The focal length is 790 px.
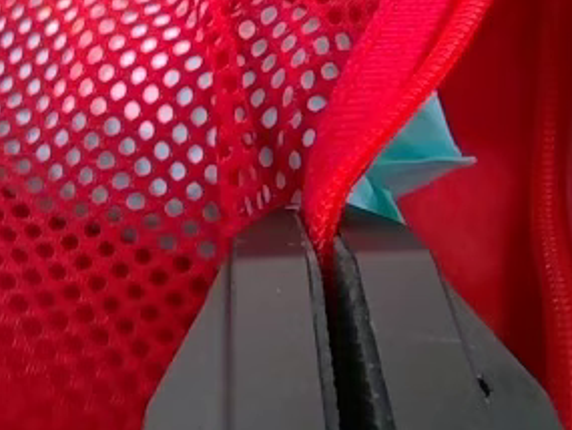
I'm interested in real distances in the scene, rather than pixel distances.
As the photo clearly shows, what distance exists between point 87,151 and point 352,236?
50mm

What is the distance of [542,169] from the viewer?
0.391ft

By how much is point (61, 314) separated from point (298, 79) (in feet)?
0.15

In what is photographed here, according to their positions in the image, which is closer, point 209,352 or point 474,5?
point 209,352

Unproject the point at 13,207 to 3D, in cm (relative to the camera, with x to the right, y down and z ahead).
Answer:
(-4.0, -0.1, 11.3)

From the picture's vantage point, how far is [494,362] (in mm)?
67

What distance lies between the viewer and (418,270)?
0.07 m

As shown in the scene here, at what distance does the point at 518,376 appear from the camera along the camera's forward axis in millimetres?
67

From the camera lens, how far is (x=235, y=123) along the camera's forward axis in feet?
0.36

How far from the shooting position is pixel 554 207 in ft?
0.38

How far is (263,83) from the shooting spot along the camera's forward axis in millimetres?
113

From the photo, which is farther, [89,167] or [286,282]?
[89,167]

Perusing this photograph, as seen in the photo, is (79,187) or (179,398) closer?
(179,398)

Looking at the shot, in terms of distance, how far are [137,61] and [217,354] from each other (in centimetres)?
6.5

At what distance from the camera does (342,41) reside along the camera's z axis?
0.11 m

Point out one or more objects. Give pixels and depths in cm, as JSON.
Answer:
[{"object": "teal packet", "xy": [412, 159], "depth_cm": 11.3}]

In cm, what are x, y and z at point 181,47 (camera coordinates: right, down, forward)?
(-1.6, -2.5, 11.8)
